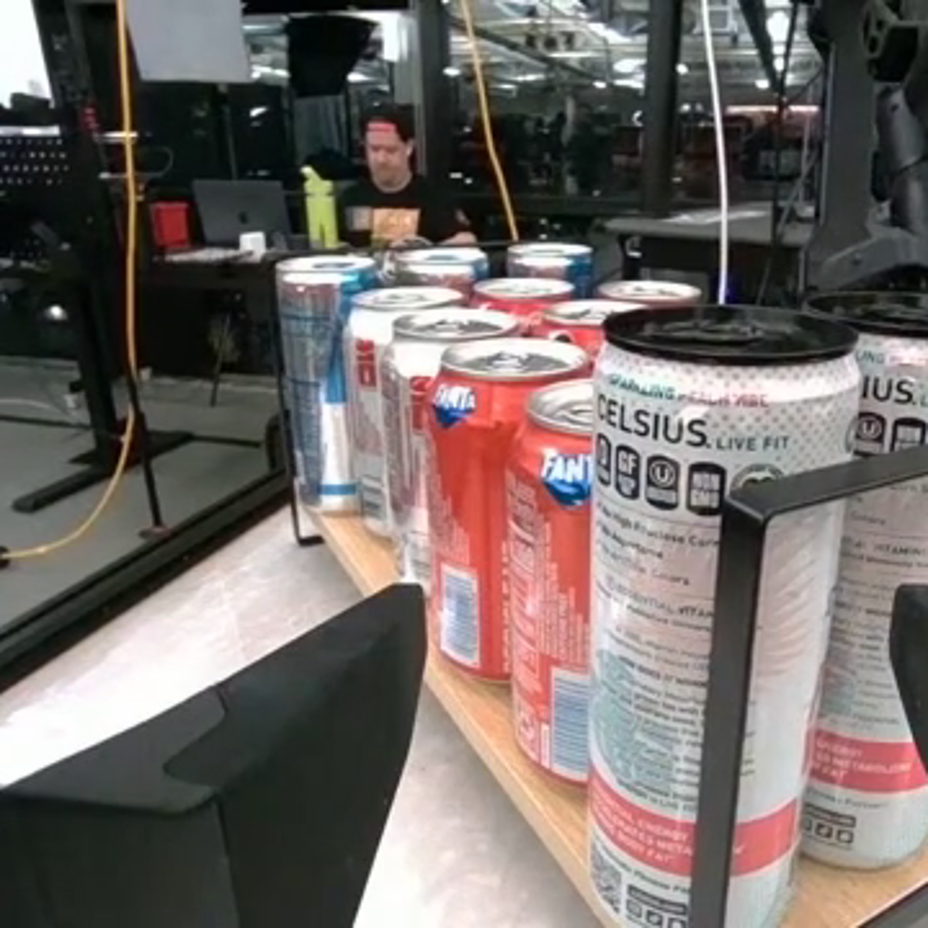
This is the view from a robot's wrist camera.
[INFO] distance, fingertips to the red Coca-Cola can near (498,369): 187 mm
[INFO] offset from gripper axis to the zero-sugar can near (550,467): 18 mm to the left, 22 mm down
